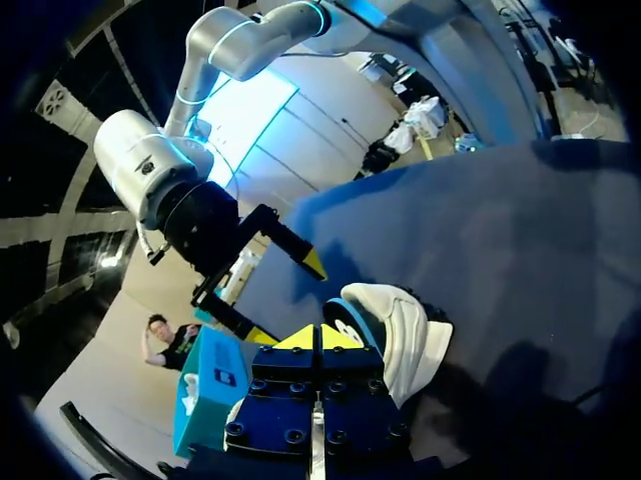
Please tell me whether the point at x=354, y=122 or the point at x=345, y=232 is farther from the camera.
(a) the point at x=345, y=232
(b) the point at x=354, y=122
b
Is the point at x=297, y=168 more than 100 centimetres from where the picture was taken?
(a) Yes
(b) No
a
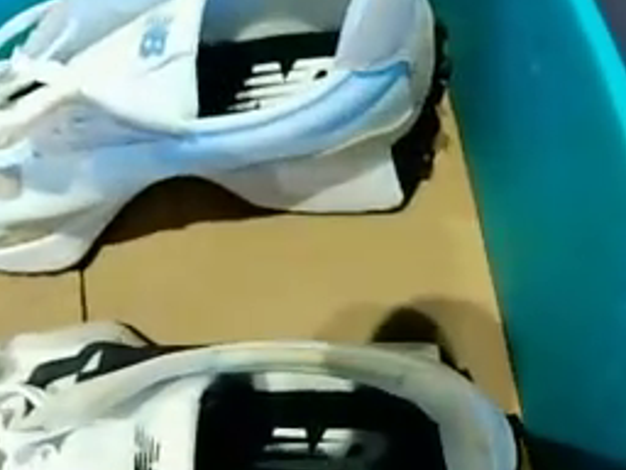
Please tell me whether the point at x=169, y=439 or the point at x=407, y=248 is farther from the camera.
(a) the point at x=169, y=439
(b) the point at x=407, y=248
b
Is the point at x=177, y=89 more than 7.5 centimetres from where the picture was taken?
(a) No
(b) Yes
b
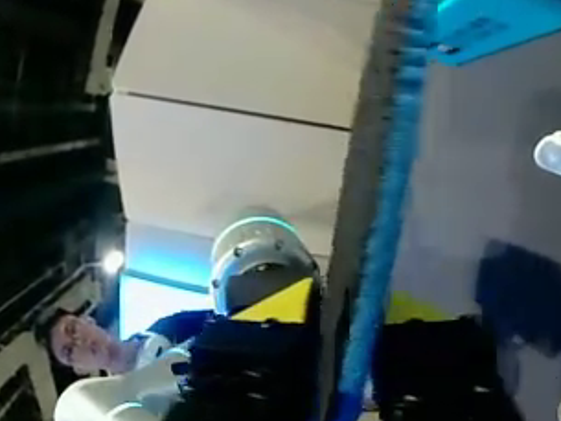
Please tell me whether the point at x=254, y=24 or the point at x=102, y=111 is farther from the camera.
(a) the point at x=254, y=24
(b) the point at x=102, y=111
b
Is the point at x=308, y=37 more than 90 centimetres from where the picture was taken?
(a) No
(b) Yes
b
